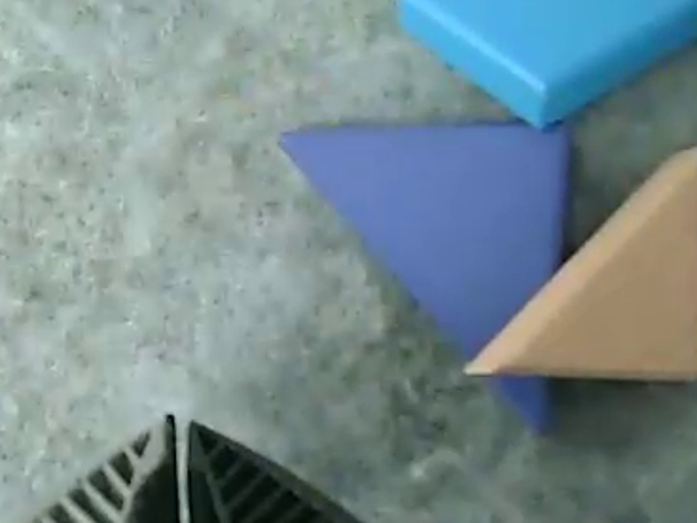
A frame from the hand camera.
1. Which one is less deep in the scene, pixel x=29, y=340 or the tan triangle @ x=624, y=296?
The tan triangle @ x=624, y=296
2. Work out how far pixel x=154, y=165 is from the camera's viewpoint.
Approximately 14.3cm
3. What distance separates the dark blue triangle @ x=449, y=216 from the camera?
Approximately 13.1cm
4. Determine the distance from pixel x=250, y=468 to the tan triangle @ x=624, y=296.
Approximately 5.4cm
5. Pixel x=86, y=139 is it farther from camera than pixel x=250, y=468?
Yes
